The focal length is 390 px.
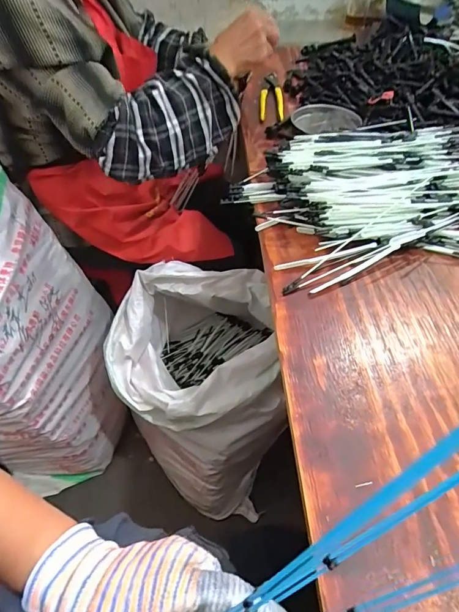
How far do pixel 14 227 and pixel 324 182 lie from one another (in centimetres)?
51.5

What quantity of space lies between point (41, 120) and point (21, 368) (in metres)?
0.416

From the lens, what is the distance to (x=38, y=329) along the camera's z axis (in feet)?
2.330

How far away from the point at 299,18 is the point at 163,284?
1056mm

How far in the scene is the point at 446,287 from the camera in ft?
1.658

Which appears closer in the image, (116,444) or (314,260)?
(314,260)

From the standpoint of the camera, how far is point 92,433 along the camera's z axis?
3.037ft

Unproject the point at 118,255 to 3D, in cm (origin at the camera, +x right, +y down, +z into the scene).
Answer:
(-23.9, -10.8, 83.9)

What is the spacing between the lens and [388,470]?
14.49 inches

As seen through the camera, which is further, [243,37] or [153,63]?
[153,63]

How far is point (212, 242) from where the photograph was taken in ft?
2.998

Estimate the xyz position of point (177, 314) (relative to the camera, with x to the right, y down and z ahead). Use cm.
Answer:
(-13.3, 2.3, 100.3)

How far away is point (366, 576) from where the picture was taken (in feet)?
1.038

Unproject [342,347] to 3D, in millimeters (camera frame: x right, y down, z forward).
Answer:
(132, 48, 457)

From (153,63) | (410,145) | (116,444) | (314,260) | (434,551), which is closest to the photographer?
(434,551)

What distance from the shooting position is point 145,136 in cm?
57.8

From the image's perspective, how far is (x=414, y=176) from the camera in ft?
1.881

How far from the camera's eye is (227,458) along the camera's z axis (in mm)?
804

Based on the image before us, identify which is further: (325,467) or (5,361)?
(5,361)

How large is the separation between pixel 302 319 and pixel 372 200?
8.37 inches

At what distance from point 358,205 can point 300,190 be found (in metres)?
0.083

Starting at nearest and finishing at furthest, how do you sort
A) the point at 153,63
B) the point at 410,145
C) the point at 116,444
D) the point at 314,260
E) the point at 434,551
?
the point at 434,551 → the point at 314,260 → the point at 410,145 → the point at 153,63 → the point at 116,444

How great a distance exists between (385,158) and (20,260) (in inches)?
24.25
